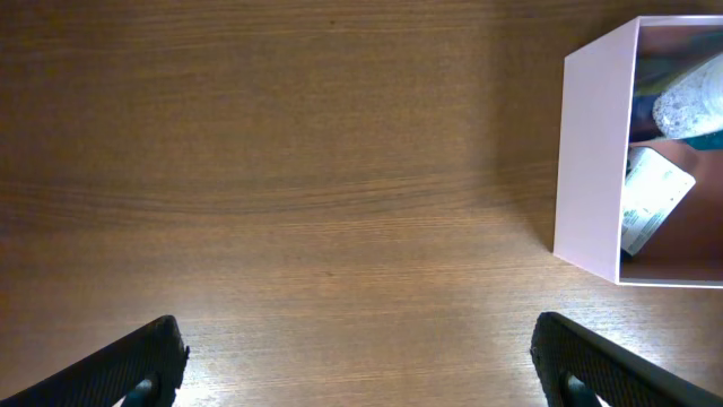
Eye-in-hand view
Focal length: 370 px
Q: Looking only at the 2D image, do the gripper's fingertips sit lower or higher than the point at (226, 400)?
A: In the 2D image, the gripper's fingertips appear higher than the point at (226, 400).
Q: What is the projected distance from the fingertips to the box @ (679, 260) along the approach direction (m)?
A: Measured along the approach axis, the fingertips are short of the box @ (679, 260) by 0.218 metres.
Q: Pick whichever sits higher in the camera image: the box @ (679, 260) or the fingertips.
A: In the camera image, the box @ (679, 260) appears higher than the fingertips.
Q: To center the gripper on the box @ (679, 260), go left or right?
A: In this image, the box @ (679, 260) sits on the gripper's right.
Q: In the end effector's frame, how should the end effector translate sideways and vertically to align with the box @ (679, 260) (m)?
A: Aligning the claw with the box @ (679, 260) in gripper coordinates takes 0.302 metres right and 0.128 metres down.
